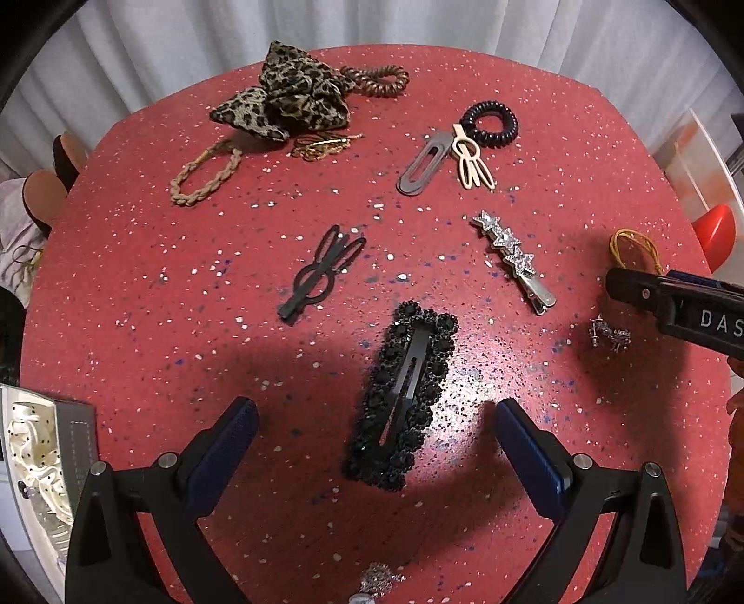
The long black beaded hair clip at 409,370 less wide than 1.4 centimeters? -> nope
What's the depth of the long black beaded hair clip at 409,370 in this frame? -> 11.6 centimeters
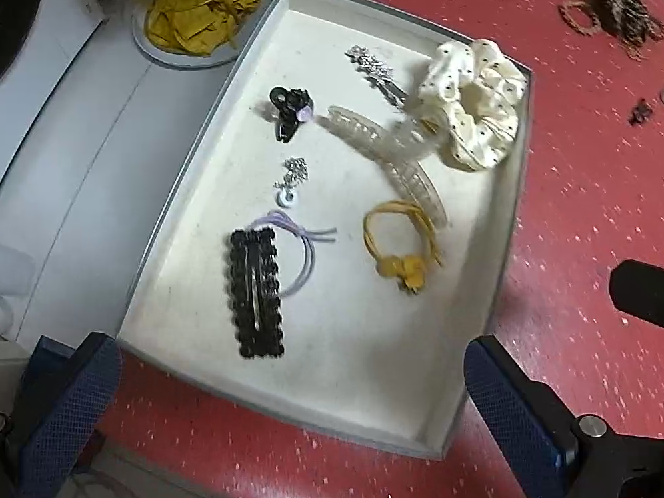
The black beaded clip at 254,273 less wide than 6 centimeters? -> yep
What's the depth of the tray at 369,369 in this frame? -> 24.9 centimeters
